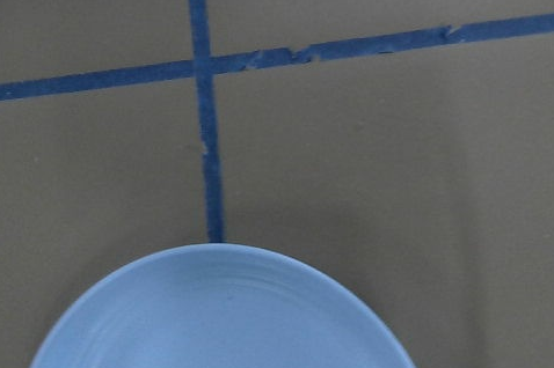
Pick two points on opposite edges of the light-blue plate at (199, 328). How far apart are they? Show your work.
Actual size ≈ 16.0 cm
Edges: (53, 328), (386, 328)
Apparent size = 386 − 53 = 333 px
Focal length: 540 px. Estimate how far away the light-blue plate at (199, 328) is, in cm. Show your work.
Depth = focal length × actual size ÷ apparent size = 540 × 16.0 ÷ 333 = 25.9 cm
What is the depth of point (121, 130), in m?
0.292
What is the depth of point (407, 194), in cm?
27.0
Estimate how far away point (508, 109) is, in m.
0.267
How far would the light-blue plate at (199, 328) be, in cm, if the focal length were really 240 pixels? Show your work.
Depth = focal length × actual size ÷ apparent size = 240 × 16.0 ÷ 333 = 11.5 cm
